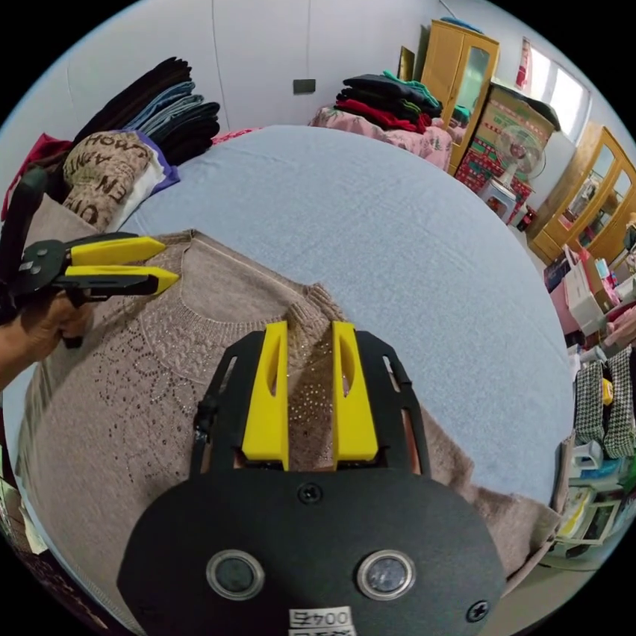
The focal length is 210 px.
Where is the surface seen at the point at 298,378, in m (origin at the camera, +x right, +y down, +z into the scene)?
(-0.013, 0.041, 0.138)

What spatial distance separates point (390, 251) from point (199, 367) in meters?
0.205

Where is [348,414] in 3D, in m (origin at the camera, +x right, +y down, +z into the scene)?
(0.011, 0.034, 0.068)

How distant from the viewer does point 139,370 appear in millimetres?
134

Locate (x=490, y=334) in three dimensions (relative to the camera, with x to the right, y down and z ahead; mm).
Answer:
(170, 13, 164)

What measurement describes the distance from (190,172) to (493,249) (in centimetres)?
52.9

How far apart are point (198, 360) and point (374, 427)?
0.135 m

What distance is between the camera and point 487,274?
7.91 inches

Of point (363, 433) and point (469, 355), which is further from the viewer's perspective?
point (469, 355)

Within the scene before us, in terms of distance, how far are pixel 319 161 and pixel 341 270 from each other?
10.05 inches

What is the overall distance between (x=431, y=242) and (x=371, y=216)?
0.076 meters

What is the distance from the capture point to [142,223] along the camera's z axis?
23.6cm

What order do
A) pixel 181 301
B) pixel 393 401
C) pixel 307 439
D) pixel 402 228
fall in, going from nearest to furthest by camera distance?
pixel 393 401, pixel 307 439, pixel 181 301, pixel 402 228

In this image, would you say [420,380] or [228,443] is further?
[420,380]

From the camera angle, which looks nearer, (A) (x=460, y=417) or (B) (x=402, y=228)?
(A) (x=460, y=417)

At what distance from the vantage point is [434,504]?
1.43 inches

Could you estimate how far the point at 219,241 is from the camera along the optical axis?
0.679 feet

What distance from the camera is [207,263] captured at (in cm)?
18.7

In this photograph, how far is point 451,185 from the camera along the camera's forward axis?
0.999 feet

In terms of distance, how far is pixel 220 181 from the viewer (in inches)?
10.87

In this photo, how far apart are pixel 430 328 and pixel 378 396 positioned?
0.388 feet

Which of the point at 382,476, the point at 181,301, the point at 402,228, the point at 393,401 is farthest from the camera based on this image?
the point at 402,228

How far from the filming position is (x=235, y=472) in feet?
0.147
